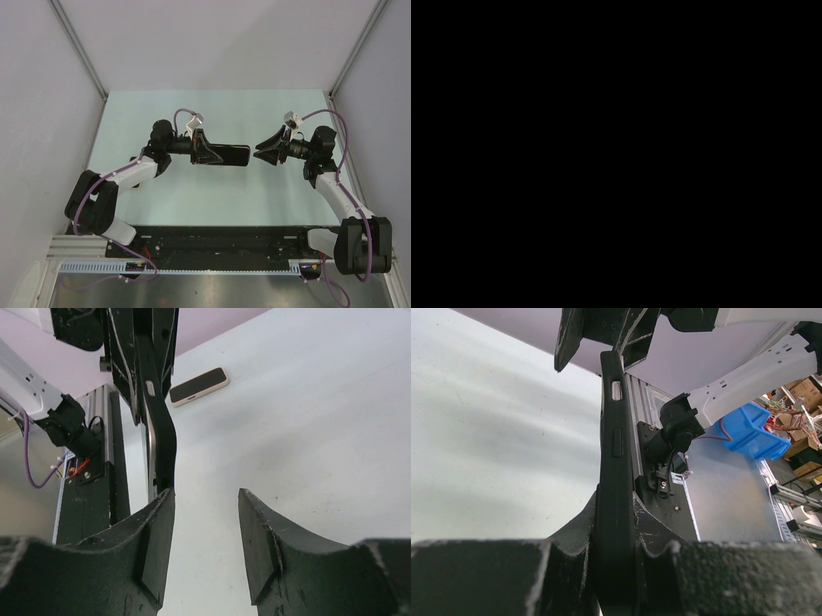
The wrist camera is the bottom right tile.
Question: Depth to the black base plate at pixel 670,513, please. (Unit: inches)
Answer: About 19.3in.

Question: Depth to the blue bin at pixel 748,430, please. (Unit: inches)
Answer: About 29.1in.

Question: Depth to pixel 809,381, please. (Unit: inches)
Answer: About 158.2in.

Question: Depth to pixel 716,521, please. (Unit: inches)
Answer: About 21.9in.

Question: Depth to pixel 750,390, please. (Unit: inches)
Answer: About 16.3in.

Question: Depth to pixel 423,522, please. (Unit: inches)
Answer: About 11.0in.

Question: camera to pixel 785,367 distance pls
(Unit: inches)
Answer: About 15.0in.

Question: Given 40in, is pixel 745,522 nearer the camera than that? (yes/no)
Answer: Yes.

